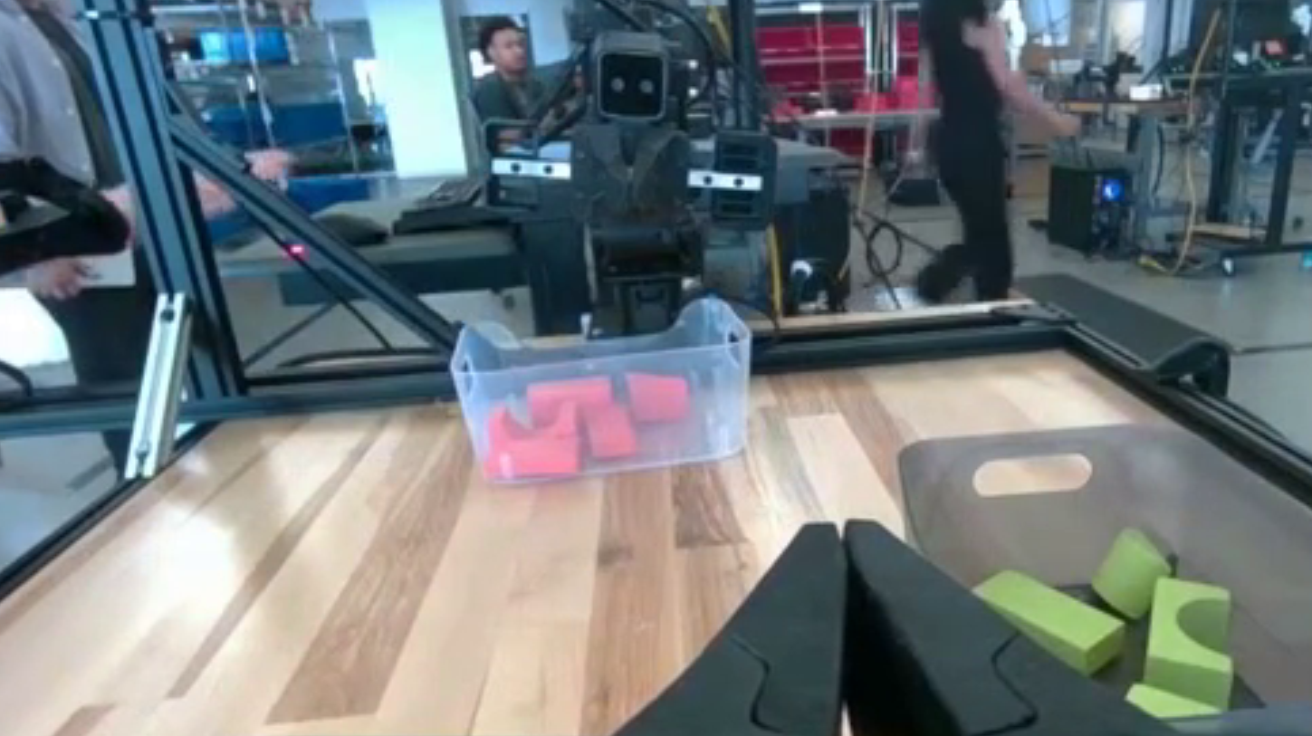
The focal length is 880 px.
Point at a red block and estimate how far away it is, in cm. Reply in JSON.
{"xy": [656, 392], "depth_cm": 57.3}
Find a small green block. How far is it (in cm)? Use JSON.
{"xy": [1134, 566], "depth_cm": 39.9}
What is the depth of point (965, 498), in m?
0.412
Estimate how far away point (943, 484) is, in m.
0.409
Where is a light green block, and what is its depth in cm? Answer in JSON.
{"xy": [1074, 628], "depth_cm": 37.0}
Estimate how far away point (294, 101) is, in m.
4.324
